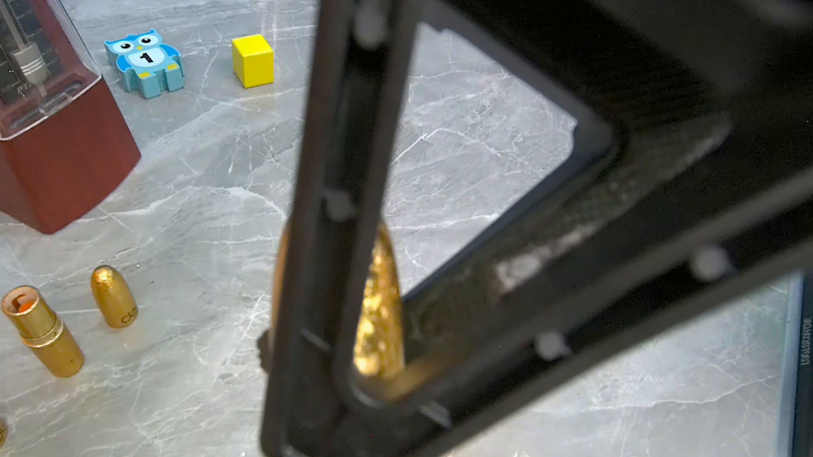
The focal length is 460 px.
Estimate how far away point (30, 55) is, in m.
0.264
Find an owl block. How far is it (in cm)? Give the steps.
Location: (146, 62)
Edge pixels: (120, 71), (179, 56)
Apparent size = sqrt((179 - 120)**2 + (71 - 56)**2) = 61 px
True size ~ 5.0 cm
Depth = focal length * true size / apparent size = 460 * 5.0 / 61 = 37.7 cm
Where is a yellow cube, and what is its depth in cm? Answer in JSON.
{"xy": [251, 51], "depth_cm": 40.8}
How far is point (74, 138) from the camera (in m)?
0.297
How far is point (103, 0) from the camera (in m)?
0.493
